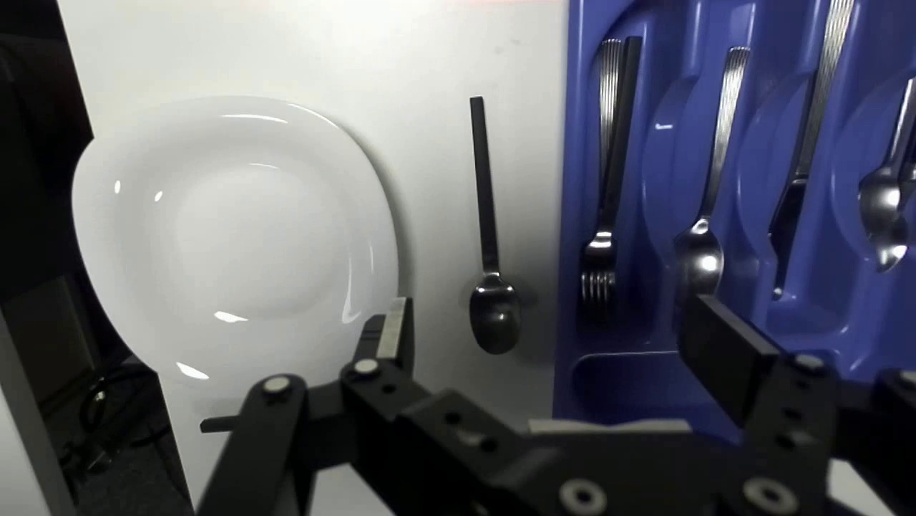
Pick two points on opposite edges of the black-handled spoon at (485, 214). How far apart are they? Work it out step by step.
Actual size ≈ 18.9 cm
Edge pixels: (475, 96), (497, 354)
Size in pixels = √((497 − 475)² + (354 − 96)²) = 259 px
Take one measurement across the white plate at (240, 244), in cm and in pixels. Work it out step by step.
Actual size ≈ 21.1 cm
Edge pixels: (86, 265), (392, 223)
Size in pixels = √((392 − 86)² + (265 − 223)²) = 309 px
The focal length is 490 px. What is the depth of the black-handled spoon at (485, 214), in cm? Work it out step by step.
Depth = focal length × actual size ÷ size in pixels = 490 × 18.9 ÷ 259 = 35.8 cm
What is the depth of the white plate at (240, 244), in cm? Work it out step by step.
Depth = focal length × actual size ÷ size in pixels = 490 × 21.1 ÷ 309 = 33.5 cm
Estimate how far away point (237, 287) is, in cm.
37.6
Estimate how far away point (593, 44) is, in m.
0.284
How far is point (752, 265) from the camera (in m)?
0.344
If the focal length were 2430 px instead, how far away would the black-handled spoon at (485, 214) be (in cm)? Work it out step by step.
Depth = focal length × actual size ÷ size in pixels = 2430 × 18.9 ÷ 259 = 177.3 cm
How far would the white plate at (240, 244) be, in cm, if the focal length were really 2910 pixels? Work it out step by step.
Depth = focal length × actual size ÷ size in pixels = 2910 × 21.1 ÷ 309 = 198.7 cm
